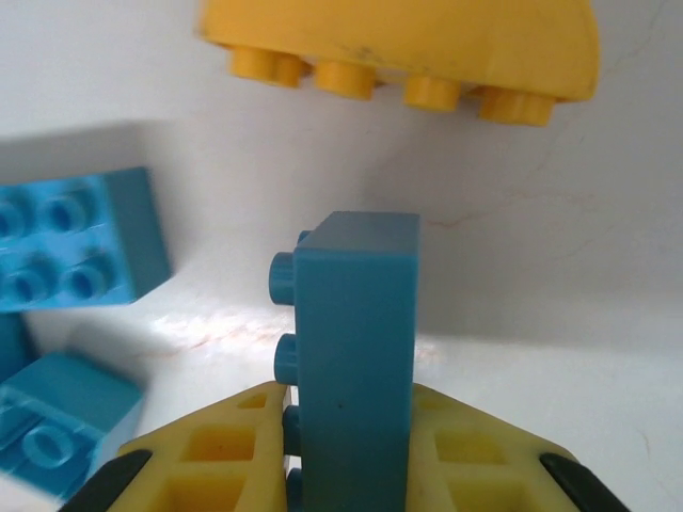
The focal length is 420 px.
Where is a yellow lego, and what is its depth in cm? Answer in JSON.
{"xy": [525, 56], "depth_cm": 6.2}
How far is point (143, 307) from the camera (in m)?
0.12
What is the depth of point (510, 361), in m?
0.11
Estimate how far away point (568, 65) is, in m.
0.06
